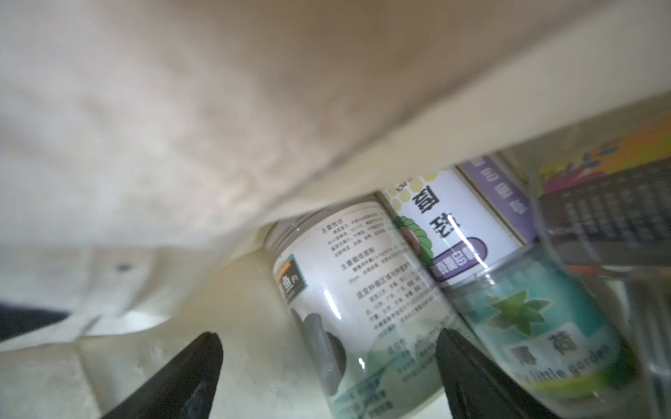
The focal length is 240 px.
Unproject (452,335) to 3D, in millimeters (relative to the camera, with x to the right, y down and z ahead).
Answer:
(46, 44, 87)

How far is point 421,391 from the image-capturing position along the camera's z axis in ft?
0.31

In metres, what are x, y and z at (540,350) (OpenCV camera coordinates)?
(0.095, 0.059, 0.105)

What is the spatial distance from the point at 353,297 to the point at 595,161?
110 mm

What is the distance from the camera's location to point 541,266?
0.11 m

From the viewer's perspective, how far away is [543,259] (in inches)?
4.29

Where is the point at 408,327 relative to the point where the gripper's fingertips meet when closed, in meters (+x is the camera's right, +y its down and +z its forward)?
(0.034, -0.002, 0.006)

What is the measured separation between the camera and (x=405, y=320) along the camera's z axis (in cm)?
10.3

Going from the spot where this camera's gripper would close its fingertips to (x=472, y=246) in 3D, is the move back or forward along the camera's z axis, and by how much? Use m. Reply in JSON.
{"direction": "forward", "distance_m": 0.019}

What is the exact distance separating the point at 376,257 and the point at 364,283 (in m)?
0.01

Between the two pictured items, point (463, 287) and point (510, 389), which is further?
point (463, 287)

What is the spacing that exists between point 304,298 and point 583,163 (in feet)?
0.43

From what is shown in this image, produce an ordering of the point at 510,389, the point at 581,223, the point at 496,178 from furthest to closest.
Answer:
the point at 496,178 > the point at 581,223 > the point at 510,389

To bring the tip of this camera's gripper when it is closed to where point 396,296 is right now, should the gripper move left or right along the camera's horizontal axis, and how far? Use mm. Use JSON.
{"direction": "right", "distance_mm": 31}

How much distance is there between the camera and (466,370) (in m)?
0.08

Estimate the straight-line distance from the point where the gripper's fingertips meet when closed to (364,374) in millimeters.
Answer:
20

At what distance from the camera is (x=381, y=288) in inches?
4.24

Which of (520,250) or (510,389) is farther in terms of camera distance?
(520,250)

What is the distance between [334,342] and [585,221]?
0.11 meters

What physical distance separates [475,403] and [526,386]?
0.203ft

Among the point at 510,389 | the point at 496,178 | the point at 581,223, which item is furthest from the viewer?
the point at 496,178

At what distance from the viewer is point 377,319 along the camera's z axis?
0.10 metres

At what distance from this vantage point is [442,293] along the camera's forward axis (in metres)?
0.12

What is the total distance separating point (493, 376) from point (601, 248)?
7.3 centimetres

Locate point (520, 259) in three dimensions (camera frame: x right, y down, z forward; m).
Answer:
(0.090, 0.022, 0.110)

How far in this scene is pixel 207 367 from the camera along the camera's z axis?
85 mm

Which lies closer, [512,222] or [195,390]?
[195,390]
